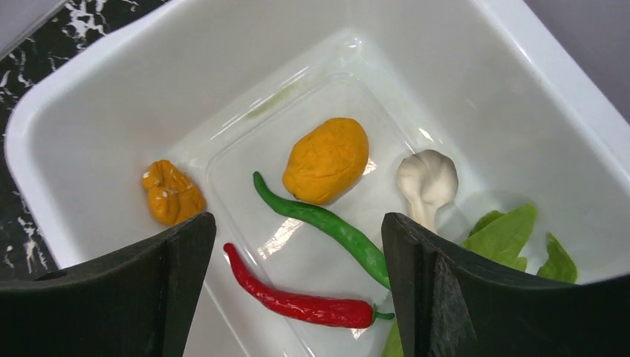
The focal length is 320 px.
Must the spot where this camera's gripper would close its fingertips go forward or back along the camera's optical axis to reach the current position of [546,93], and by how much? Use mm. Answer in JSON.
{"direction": "forward", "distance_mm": 32}

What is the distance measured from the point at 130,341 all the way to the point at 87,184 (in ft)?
0.668

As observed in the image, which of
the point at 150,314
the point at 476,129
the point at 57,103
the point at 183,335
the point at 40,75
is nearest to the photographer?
the point at 150,314

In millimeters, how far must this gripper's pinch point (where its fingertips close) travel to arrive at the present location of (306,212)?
160

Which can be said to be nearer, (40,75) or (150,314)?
(150,314)

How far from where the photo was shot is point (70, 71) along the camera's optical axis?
0.685 feet

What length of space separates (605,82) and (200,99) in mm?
324

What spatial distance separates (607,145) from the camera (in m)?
0.173

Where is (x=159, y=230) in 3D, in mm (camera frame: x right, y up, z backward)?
(-138, -43, -284)

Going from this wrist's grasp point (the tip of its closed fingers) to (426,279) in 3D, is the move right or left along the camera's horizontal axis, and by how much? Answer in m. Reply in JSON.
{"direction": "right", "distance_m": 0.041}

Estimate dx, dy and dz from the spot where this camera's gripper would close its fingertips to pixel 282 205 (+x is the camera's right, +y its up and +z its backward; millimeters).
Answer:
(-24, -6, -168)

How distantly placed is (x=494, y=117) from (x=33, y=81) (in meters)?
0.489

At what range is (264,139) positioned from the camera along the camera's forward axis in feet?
1.114

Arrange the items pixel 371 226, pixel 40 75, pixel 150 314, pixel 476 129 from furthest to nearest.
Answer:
1. pixel 40 75
2. pixel 371 226
3. pixel 476 129
4. pixel 150 314

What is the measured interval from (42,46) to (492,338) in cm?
51.4

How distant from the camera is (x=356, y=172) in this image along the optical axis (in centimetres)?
28.9

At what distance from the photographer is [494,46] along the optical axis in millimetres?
194

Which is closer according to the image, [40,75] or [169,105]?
[169,105]

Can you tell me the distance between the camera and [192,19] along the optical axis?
0.726 ft

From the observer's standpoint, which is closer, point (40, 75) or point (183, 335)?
point (183, 335)

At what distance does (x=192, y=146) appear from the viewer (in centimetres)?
34.3

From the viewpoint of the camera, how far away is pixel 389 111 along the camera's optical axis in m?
0.328

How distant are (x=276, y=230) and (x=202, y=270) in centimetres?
19.6

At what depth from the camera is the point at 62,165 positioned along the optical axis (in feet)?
0.732

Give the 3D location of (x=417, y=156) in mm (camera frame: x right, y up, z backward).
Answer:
(94, 23, -296)

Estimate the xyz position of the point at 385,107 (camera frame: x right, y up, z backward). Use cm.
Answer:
(7.1, 7.6, -32.9)

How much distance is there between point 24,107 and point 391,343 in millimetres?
327
